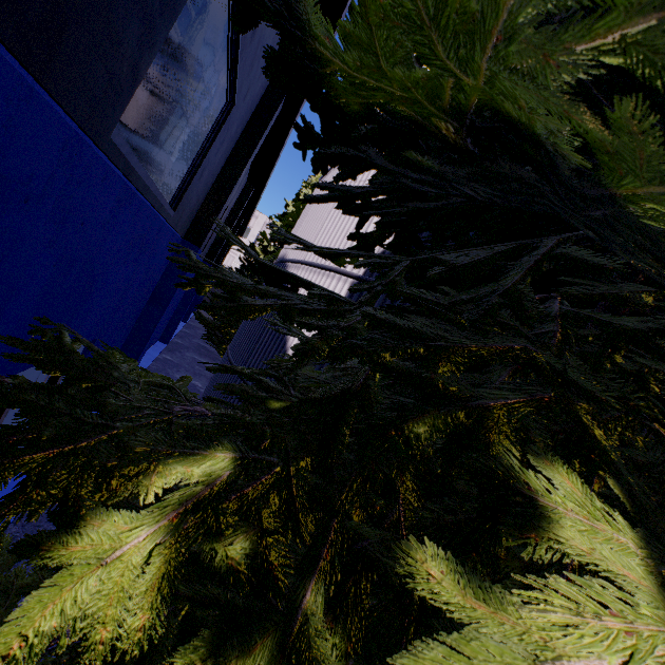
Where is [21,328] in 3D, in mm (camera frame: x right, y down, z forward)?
(-3085, -35, 3368)

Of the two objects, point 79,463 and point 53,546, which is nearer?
point 53,546

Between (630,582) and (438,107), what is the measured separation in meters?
1.67

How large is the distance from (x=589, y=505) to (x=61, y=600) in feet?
6.27

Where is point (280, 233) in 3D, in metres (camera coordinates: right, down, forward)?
(-0.66, -1.26, 4.33)

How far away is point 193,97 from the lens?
4.89 meters

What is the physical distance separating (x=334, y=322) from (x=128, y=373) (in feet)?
4.99

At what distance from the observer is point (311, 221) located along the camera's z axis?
8988 mm

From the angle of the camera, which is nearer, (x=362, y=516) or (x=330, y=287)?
(x=362, y=516)

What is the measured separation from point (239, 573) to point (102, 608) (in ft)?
1.65

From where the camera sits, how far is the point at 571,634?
2.76 feet

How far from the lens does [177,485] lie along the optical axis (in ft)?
10.7

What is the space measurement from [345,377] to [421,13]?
2.66m

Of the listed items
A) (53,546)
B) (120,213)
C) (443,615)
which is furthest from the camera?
(120,213)

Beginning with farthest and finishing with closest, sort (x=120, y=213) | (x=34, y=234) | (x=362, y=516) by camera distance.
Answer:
(x=120, y=213)
(x=34, y=234)
(x=362, y=516)

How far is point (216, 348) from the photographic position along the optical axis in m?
21.1

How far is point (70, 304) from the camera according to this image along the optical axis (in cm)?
421

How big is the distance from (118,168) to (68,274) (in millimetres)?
1287

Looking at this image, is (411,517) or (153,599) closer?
(153,599)

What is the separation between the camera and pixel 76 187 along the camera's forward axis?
9.74 feet

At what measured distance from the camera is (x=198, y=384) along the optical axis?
15156 millimetres

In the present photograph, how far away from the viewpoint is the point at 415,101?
1281 mm

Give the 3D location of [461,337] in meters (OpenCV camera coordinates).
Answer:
(0.82, 0.03, 2.13)
